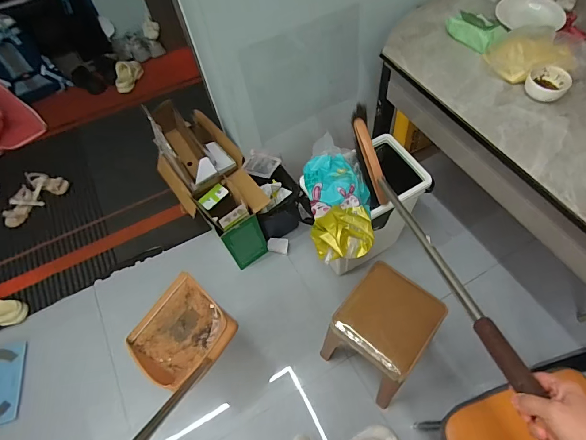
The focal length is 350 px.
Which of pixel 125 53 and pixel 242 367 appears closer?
pixel 242 367

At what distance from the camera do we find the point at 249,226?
51.92 inches

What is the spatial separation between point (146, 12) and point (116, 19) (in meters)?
0.256

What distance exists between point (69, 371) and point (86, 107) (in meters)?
1.421

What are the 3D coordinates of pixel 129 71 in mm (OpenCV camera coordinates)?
(-932, -853, 2094)

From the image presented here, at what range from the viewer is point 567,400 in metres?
0.363

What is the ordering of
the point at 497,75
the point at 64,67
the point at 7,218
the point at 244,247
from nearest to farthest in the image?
the point at 497,75 → the point at 244,247 → the point at 7,218 → the point at 64,67

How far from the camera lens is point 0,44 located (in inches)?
75.02

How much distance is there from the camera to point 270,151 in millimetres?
1481

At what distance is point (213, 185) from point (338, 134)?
0.574 m

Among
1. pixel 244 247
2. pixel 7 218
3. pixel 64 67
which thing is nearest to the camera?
pixel 244 247

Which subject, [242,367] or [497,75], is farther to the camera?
[242,367]

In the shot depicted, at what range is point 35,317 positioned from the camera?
4.833ft

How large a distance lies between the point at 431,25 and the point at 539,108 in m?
0.425

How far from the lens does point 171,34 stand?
7.170 ft

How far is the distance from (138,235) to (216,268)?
38.7cm

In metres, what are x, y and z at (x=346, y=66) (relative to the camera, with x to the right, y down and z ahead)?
(0.205, -0.585, 1.332)

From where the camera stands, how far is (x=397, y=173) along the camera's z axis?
121.7 centimetres

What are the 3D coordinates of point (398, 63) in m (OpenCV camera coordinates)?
(0.316, -0.465, 1.030)

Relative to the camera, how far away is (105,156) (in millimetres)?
1843

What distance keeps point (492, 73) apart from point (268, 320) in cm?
117.5

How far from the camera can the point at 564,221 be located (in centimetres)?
78.6
